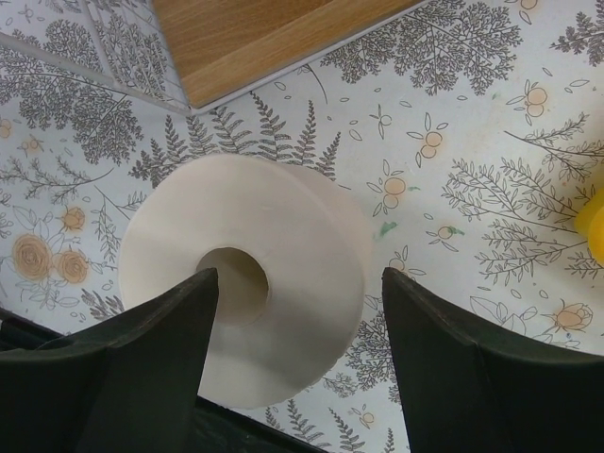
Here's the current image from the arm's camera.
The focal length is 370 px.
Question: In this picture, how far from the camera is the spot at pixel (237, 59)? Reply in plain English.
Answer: The depth of the spot at pixel (237, 59) is 23.4 centimetres.

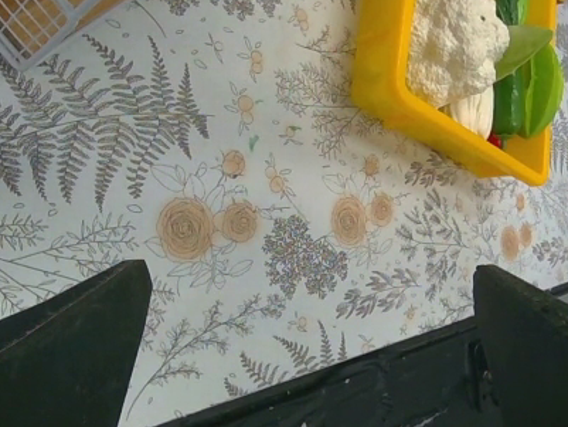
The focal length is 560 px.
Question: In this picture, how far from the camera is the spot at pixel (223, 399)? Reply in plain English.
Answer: The depth of the spot at pixel (223, 399) is 36.2 centimetres.

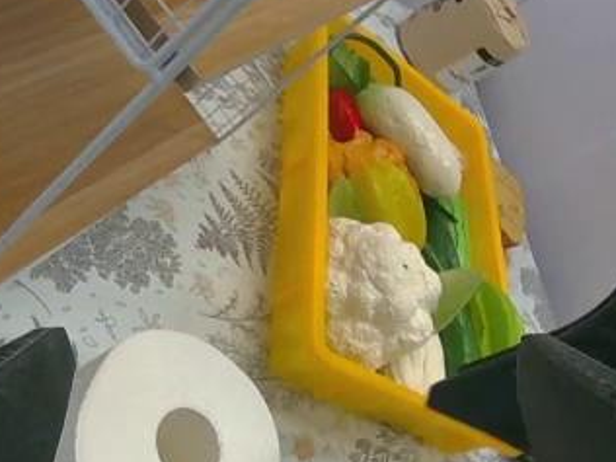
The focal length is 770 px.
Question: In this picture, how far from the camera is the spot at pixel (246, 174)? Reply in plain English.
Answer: The depth of the spot at pixel (246, 174) is 61.6 centimetres.

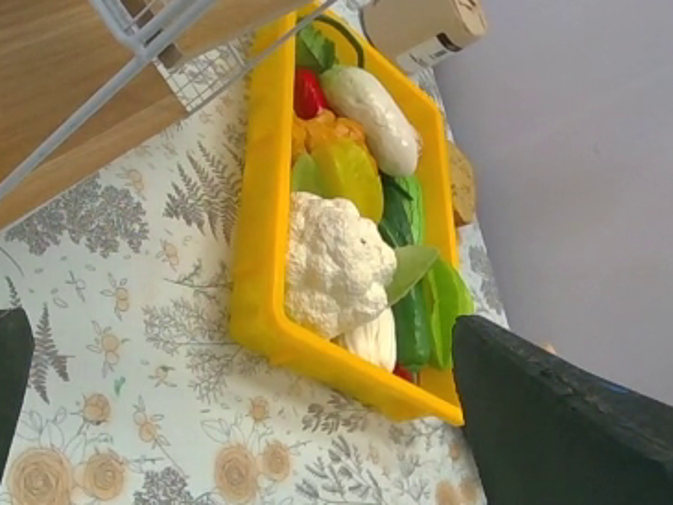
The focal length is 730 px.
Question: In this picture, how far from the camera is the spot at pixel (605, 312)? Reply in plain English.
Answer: The depth of the spot at pixel (605, 312) is 89.2 centimetres.

